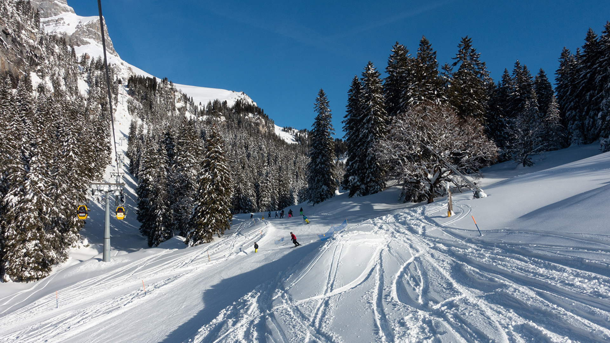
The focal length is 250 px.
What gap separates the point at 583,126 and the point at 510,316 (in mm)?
45996

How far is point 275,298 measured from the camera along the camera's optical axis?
30.7ft

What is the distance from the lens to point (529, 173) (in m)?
21.2

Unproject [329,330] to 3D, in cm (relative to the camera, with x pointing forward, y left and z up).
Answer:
(649, -63, -414)

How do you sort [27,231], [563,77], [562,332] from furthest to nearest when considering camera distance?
[563,77], [27,231], [562,332]

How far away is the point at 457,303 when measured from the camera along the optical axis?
20.6ft

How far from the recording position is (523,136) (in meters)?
31.7

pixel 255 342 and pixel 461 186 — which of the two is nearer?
pixel 255 342

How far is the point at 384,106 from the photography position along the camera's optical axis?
3091 cm

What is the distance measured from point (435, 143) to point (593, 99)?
2535cm

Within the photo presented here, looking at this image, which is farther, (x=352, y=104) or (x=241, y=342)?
(x=352, y=104)

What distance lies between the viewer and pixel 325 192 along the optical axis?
36.8 metres

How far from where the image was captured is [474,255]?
362 inches

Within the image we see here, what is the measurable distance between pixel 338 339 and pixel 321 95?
117ft

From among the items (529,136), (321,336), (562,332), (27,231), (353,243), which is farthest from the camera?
(529,136)

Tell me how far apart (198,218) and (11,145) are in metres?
18.3

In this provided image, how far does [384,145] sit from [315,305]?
17.3 meters

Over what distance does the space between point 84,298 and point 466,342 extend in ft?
65.7

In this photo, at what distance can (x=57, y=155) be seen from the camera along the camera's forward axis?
91.0 feet

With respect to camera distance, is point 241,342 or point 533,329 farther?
point 241,342

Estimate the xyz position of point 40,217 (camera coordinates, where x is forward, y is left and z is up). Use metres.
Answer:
(23.25, 24.63, -4.27)

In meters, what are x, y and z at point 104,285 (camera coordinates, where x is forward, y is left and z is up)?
(17.03, 13.69, -7.80)

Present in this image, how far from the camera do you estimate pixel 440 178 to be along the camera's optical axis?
22516 millimetres
